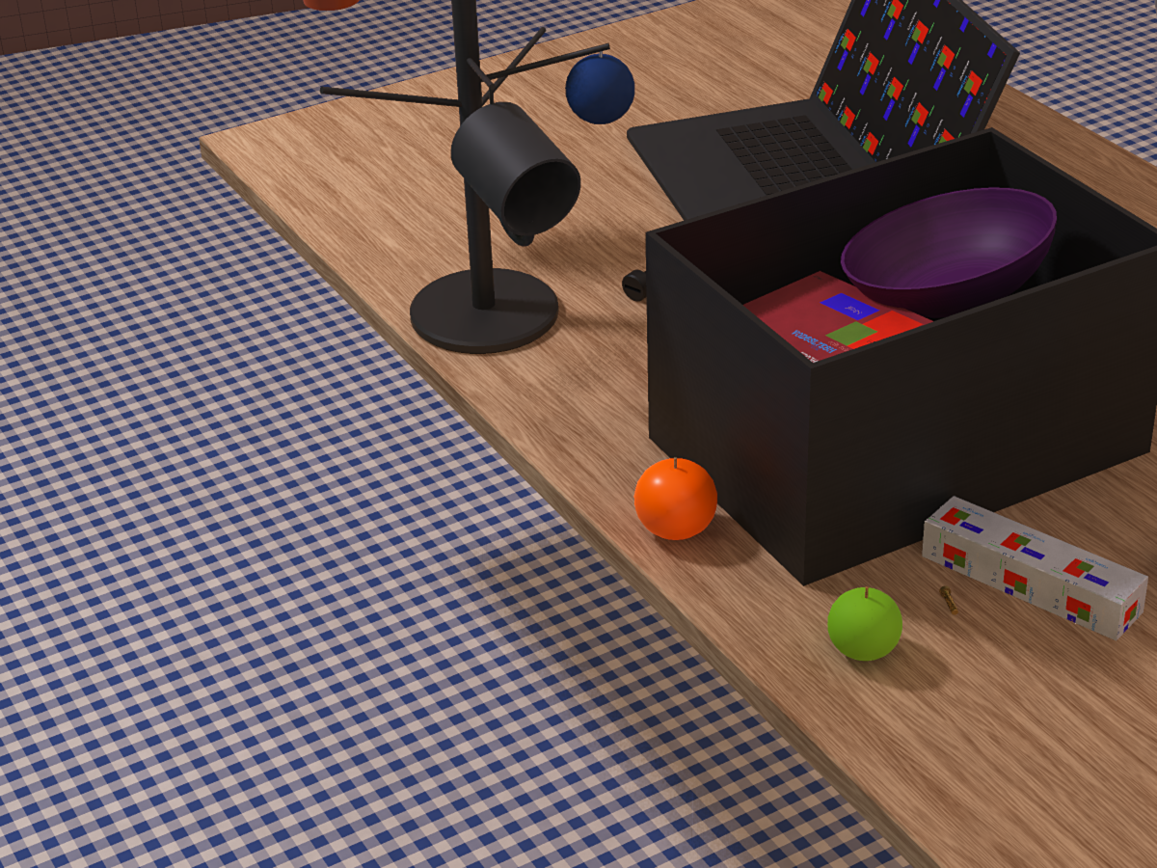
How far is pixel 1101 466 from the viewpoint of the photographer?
1962 mm

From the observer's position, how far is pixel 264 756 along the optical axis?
2851 millimetres

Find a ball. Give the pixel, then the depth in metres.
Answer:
[600,89], 2.033 metres

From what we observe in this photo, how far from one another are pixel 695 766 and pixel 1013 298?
1169 millimetres

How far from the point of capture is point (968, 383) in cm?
181.8

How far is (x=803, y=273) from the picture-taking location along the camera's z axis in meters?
2.017

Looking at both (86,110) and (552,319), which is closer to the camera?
(552,319)

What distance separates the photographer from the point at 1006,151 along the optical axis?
6.672 feet

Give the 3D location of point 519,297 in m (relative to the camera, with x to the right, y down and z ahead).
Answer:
(-0.061, -0.140, 2.223)

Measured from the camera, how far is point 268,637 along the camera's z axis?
3.053 meters

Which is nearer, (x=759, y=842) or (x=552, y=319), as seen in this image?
(x=552, y=319)

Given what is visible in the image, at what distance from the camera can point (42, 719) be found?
2924 mm

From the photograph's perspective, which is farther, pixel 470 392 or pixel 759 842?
pixel 759 842

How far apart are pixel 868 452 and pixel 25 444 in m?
2.014

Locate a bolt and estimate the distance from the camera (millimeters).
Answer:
(949, 599), 1810 millimeters

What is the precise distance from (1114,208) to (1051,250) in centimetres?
10.9

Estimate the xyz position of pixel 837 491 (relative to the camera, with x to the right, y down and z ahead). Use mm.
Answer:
(215, 48, 1804)

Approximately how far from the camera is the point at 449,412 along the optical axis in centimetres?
350.6

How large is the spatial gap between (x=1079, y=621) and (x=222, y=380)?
2093mm
